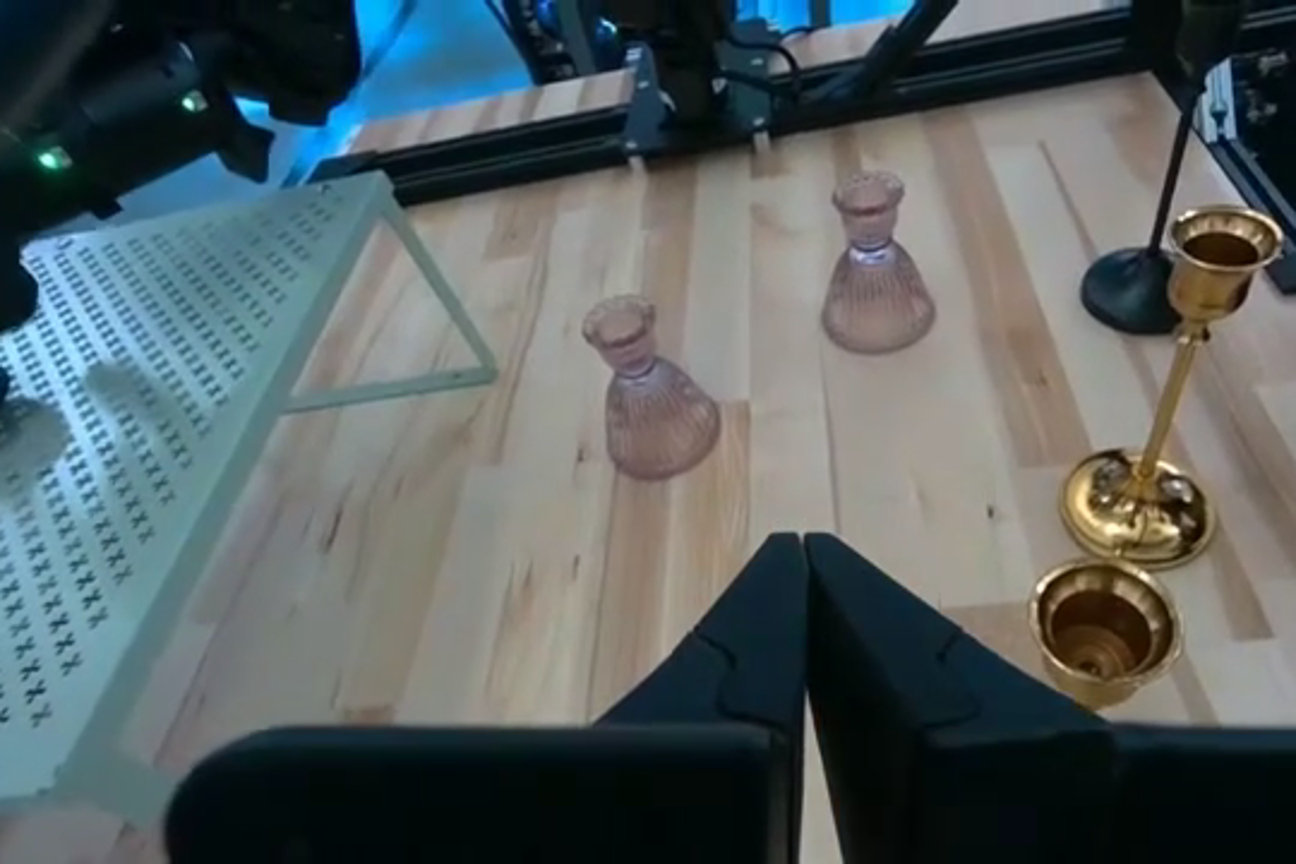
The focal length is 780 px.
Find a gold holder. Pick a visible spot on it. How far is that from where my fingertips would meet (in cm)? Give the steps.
Where the fingertips would meet: at (807, 576), depth ≈ 11.0 cm
Gold holder: at (1105, 622), depth ≈ 19.4 cm
Forward = object depth − fingertip depth = 19.4 − 11.0 = 8.4 cm
Right of the fingertips ≈ 8.3 cm
Down from the fingertips ≈ 2.7 cm
Distance = √(forward² + right² + down²) = √(8.4² + 8.3² + 2.7²) = 12.1 cm
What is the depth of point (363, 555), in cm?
46.0
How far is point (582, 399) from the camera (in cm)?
50.8
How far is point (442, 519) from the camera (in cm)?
46.6
